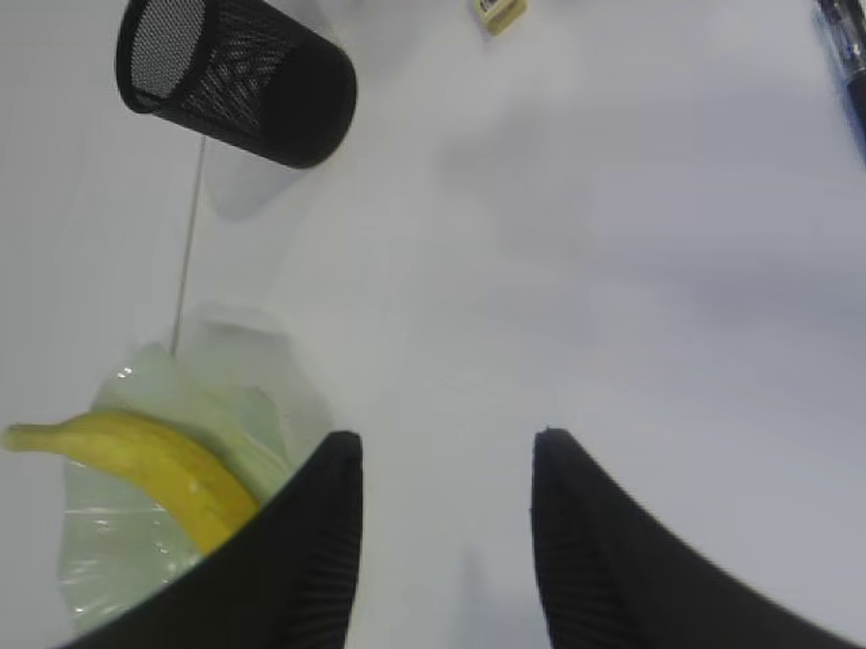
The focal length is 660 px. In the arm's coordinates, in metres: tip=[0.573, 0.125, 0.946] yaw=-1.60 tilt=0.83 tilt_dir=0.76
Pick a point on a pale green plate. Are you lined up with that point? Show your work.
Pale green plate: at (257, 394)
Spot straight below the gripper: (720, 450)
Error right in the image ≈ -0.271 m
Error up in the image ≈ 0.025 m
Image right, in the arm's axes = (cos(yaw), sin(yaw)) = (cos(-1.60), sin(-1.60)) = (-0.029, -1.000)
Image up, in the arm's axes = (-sin(yaw), cos(yaw)) = (1.000, -0.029)
Move = error right × image right + error up × image up = -0.271 × (-0.029, -1.000) + 0.025 × (1.000, -0.029) = (0.033, 0.270) m
Target = tip + move = (0.573, 0.125) + (0.033, 0.270) = (0.606, 0.395) m
Distance to move = √(0.033² + 0.270²) = 0.272 m
Lined up (within 0.02 m)? 0.272 ≥ 0.02, so no
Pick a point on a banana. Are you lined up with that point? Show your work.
Banana: at (137, 467)
Spot straight below the gripper: (720, 450)
Error right in the image ≈ -0.323 m
Error up in the image ≈ -0.019 m
Image right, in the arm's axes = (cos(yaw), sin(yaw)) = (cos(-1.60), sin(-1.60)) = (-0.029, -1.000)
Image up, in the arm's axes = (-sin(yaw), cos(yaw)) = (1.000, -0.029)
Move = error right × image right + error up × image up = -0.323 × (-0.029, -1.000) + (-0.019) × (1.000, -0.029) = (-0.010, 0.324) m
Target = tip + move = (0.573, 0.125) + (-0.010, 0.324) = (0.563, 0.449) m
Distance to move = √((-0.010)² + 0.324²) = 0.324 m
Lined up (within 0.02 m)? 0.324 ≥ 0.02, so no
